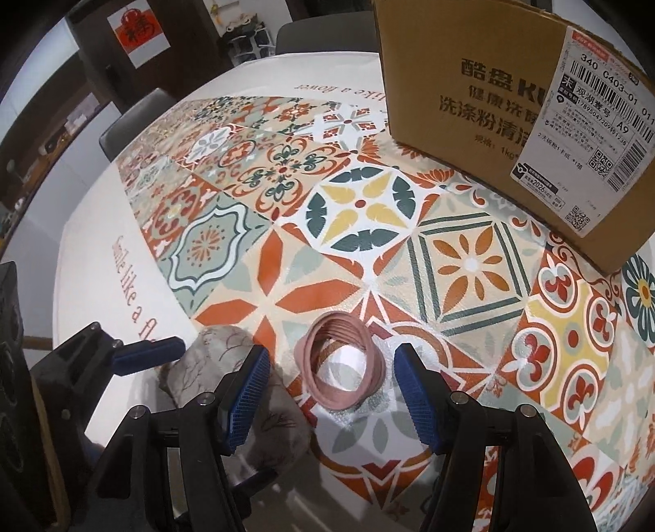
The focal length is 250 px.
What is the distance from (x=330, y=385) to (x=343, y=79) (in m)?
0.421

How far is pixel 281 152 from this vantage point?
23.0cm

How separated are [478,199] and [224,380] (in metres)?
0.195

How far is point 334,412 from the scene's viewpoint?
0.120 meters

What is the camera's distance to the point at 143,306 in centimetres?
18.5

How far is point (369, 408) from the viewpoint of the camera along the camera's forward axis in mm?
118

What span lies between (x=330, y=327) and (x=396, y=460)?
0.080 meters

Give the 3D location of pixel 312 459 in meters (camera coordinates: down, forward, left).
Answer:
(0.095, 0.111, 0.010)

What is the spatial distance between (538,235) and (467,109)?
3.97 inches

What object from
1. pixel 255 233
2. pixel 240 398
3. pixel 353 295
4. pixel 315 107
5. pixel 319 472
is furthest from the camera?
pixel 315 107

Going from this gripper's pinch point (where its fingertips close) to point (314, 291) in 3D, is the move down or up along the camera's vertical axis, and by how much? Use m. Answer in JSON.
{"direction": "up", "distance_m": 0.031}

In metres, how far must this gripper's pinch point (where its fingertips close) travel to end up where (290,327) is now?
0.032

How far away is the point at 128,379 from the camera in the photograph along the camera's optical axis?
0.511 ft

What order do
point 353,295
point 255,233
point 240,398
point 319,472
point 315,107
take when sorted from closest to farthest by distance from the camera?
point 240,398 → point 319,472 → point 353,295 → point 255,233 → point 315,107

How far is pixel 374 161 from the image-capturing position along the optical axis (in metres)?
0.195

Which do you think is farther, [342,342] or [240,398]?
[342,342]

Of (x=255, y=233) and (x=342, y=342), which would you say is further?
(x=255, y=233)

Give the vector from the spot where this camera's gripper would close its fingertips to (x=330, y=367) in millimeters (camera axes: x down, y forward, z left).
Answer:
(10, 3, 1)

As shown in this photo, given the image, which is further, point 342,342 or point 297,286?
point 297,286

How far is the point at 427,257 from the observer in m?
0.147

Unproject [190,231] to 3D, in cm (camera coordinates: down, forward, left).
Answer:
(-4.8, 20.9, 13.2)

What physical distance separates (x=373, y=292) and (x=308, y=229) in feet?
0.219

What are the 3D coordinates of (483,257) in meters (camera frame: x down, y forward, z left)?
(-0.016, 0.138, -0.096)

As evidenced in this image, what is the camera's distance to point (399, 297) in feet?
0.461

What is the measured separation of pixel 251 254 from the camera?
17.8 cm

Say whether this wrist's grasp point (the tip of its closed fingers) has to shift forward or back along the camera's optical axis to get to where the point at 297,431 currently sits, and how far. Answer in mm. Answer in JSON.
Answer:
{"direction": "back", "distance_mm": 29}

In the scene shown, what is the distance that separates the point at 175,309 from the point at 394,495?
0.197 m
